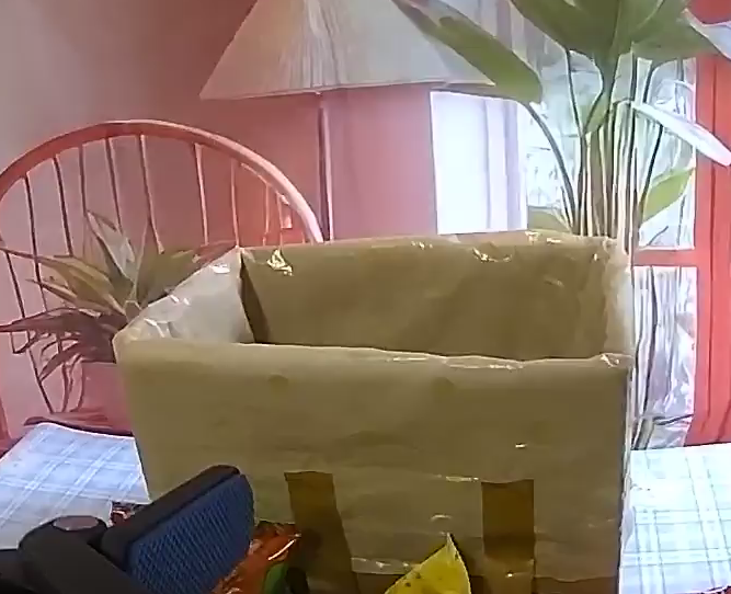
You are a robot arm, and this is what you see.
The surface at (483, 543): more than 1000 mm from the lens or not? no
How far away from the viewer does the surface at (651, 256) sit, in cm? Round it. 84 cm
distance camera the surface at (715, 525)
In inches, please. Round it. 23 in
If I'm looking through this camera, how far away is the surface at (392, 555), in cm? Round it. 46 cm
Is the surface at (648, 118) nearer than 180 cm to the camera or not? yes
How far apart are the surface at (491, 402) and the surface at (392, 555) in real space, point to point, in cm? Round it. 12 cm
